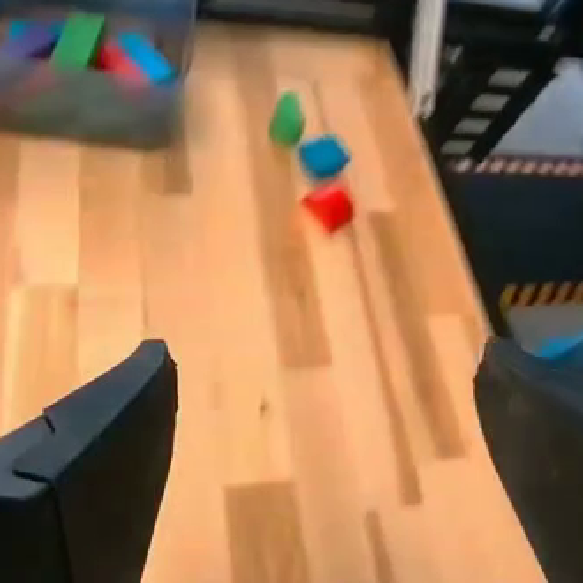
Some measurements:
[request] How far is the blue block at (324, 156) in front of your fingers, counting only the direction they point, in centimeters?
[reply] 39.7 cm
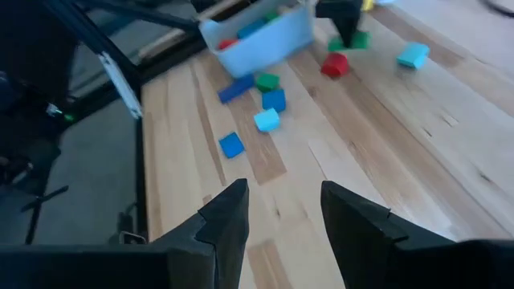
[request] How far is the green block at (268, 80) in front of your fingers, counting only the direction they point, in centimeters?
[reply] 36.9 cm
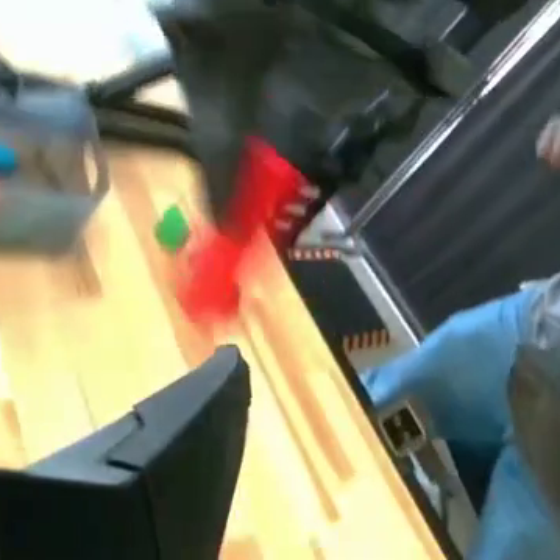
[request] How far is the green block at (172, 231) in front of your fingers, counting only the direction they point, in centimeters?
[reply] 40.4 cm
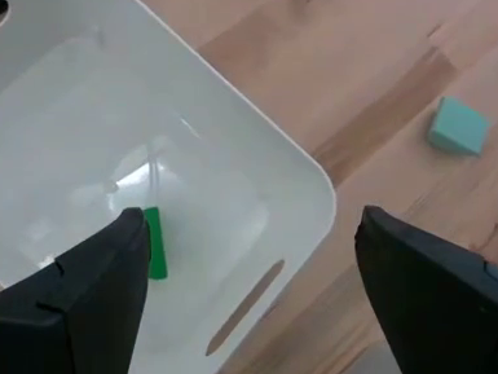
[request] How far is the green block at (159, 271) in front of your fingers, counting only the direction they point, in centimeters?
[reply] 11.2 cm
